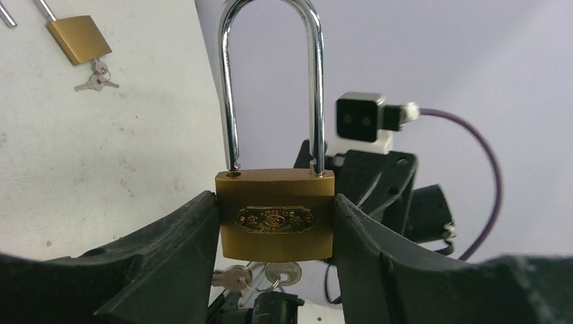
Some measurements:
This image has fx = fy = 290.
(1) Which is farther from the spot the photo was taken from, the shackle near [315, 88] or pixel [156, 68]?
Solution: Pixel [156, 68]
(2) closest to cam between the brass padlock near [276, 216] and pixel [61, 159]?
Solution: The brass padlock near [276, 216]
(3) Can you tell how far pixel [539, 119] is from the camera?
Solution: 67.4 centimetres
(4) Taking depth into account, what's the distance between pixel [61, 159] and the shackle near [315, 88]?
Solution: 32.7 centimetres
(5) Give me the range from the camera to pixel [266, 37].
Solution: 76.6 centimetres
